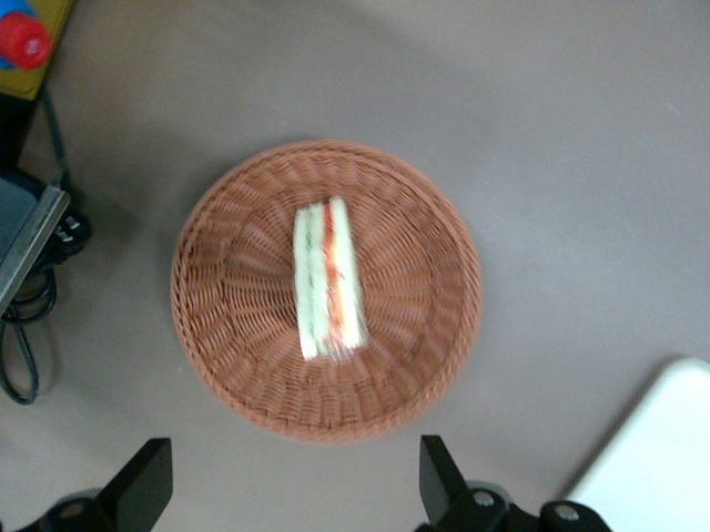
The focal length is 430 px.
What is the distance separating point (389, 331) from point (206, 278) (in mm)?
195

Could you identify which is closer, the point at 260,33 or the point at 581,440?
the point at 260,33

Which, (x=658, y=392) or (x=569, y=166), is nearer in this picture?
(x=569, y=166)

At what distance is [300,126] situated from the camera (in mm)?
426

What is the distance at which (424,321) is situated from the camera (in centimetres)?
45.0

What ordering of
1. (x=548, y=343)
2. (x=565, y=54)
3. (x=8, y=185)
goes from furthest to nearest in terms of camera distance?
(x=548, y=343) → (x=565, y=54) → (x=8, y=185)

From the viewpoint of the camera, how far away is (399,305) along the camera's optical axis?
1.479 feet

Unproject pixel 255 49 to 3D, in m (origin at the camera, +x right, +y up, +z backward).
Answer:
(-0.099, 0.215, -0.413)

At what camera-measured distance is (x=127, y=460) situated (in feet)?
1.623

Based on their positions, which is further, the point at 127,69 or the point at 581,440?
the point at 581,440

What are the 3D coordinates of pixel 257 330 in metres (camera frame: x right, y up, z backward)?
(-0.107, -0.063, -0.458)

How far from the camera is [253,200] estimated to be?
0.420 meters

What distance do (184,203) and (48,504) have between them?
39.8cm

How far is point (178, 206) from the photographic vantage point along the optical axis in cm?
44.1

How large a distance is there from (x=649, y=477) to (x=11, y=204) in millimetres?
711

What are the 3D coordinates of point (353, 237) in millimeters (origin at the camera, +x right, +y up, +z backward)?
(-5, 34, -435)

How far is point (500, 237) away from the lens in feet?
1.462

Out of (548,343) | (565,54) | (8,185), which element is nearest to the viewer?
(8,185)

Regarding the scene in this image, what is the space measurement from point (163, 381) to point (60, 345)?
0.118m

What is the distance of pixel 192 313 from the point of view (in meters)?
0.420

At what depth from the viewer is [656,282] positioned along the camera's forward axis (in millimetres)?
453

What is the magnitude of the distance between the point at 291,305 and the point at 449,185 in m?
0.205

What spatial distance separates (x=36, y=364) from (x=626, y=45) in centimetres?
69.5
